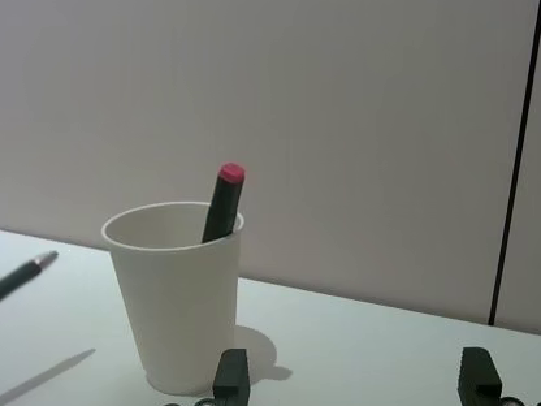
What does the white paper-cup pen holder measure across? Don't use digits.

Seven centimetres.

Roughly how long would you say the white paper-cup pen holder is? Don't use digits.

Thirteen centimetres.

